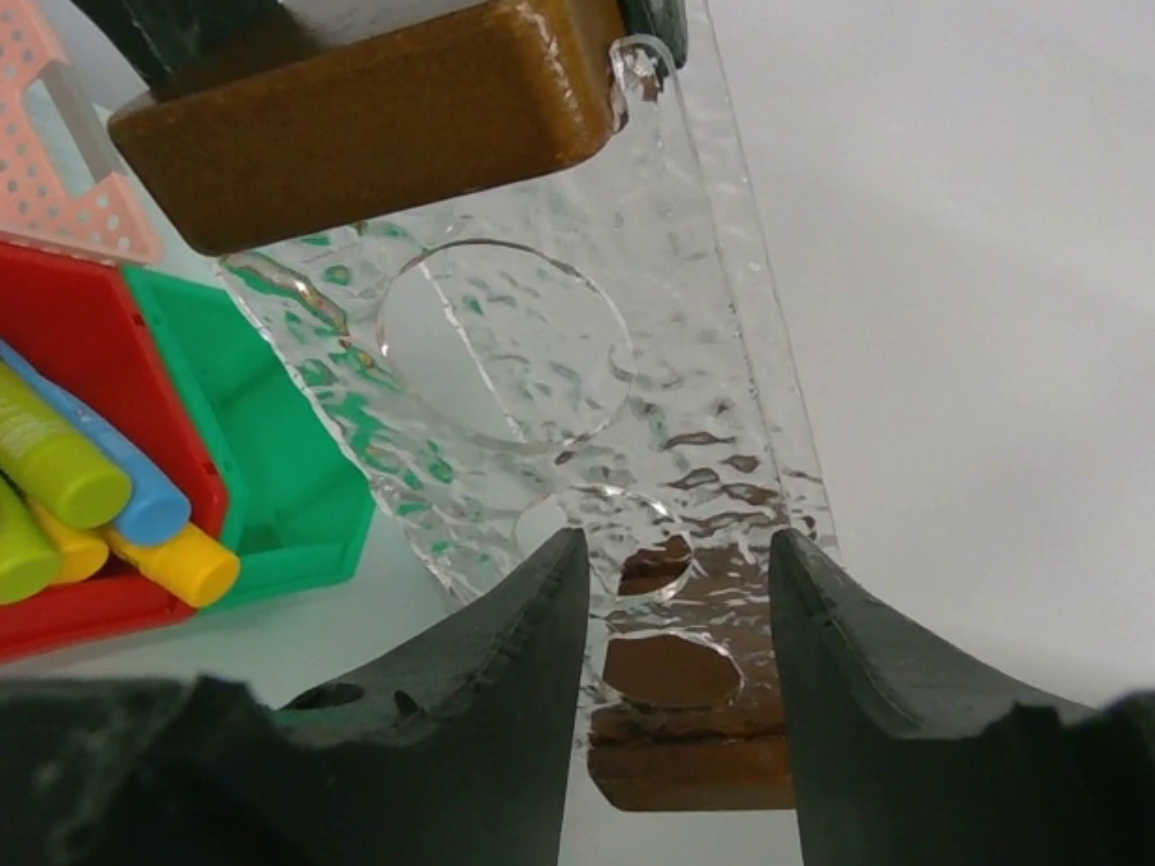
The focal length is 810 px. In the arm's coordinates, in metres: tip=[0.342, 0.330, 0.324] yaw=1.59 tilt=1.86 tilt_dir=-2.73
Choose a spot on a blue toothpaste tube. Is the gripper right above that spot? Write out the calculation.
Blue toothpaste tube: at (153, 519)
Spot straight below the gripper: (674, 541)
Gap right in the image ≈ -0.066 m
Gap up in the image ≈ 0.174 m
Image right, in the arm's axes = (cos(yaw), sin(yaw)) = (cos(1.59), sin(1.59)) = (-0.019, 1.000)
Image up, in the arm's axes = (-sin(yaw), cos(yaw)) = (-1.000, -0.019)
Move = gap right · image right + gap up · image up = -0.066 · (-0.019, 1.000) + 0.174 · (-1.000, -0.019) = (-0.173, -0.069) m
New position = tip + move = (0.342, 0.330) + (-0.173, -0.069) = (0.169, 0.261) m
Distance to move = √((-0.173)² + (-0.069)²) = 0.186 m
Lined up (within 0.02 m)? 0.186 ≥ 0.02, so no
